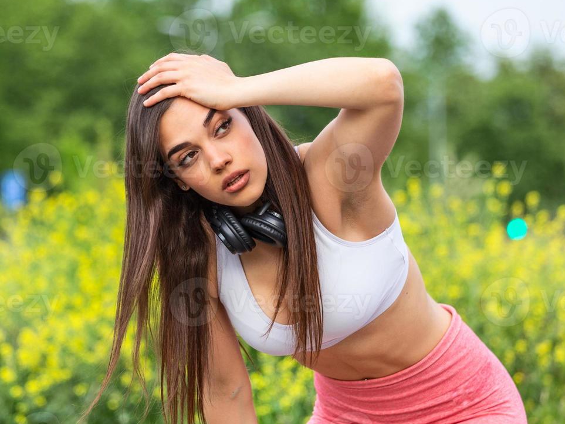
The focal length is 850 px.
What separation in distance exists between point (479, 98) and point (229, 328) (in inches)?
1490

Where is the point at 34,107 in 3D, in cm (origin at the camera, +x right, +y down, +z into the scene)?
(-996, -420, 3344)

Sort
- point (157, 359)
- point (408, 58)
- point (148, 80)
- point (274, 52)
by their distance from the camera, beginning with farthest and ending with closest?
point (408, 58) → point (274, 52) → point (157, 359) → point (148, 80)

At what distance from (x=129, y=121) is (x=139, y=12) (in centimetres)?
4299

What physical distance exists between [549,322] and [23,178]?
18.3 metres

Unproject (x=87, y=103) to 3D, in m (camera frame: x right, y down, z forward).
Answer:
(-8.38, -4.68, 35.95)

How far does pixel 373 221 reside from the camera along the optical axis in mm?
2131

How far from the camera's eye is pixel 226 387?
238 cm

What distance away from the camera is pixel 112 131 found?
33.0m

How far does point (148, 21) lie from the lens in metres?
41.6

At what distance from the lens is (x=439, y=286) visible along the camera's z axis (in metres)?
4.88

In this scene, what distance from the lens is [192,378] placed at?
7.56ft

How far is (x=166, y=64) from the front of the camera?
209 cm

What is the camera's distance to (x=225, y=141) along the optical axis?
2.05 metres

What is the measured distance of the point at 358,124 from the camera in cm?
198

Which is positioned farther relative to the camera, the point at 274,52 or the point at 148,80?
the point at 274,52

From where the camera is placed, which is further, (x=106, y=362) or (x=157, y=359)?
(x=106, y=362)

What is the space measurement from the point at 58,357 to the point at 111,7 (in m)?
37.7

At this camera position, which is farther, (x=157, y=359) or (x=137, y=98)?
(x=157, y=359)

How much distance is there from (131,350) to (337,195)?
2.66m

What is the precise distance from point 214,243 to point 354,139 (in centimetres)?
53

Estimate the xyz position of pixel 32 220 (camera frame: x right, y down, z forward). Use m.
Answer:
(-2.04, 0.07, 6.82)

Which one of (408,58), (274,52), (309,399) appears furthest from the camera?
(408,58)
